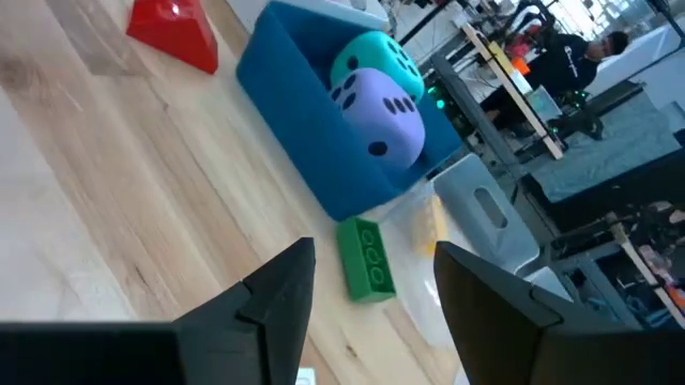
- depth check: the dark green brick at x=367, y=257 vs the cyan die at x=368, y=54, which is farther
1) the cyan die 2) the dark green brick
- 1) the cyan die
- Can you tell how far the point at x=46, y=222 is from the camera?
1) 27 centimetres 2) 9 centimetres 3) 15 centimetres
- 3) 15 centimetres
- Which one is closer to the lens, the point at x=571, y=167 or the blue tray at x=310, y=139, in this image?
1) the point at x=571, y=167 2) the blue tray at x=310, y=139
- 2) the blue tray at x=310, y=139
- What's the camera's distance to the purple die at x=381, y=112?
1) 52 centimetres 2) 97 centimetres 3) 28 centimetres
- 3) 28 centimetres
- How far are the purple die at x=381, y=112 and the dark green brick at x=367, y=257 from each other?
1) 6 centimetres 2) 11 centimetres
- 2) 11 centimetres
- Between the point at x=652, y=110 and the point at x=274, y=190, which is at greater depth?
1) the point at x=652, y=110 2) the point at x=274, y=190
- 1) the point at x=652, y=110
- what is distance between the blue tray at x=310, y=139 and the cyan die at x=368, y=54
1) 31 centimetres 2) 16 centimetres
- 2) 16 centimetres
- Depth to the point at x=488, y=285, please.
1) 7 centimetres 2) 4 centimetres 3) 2 centimetres
- 1) 7 centimetres
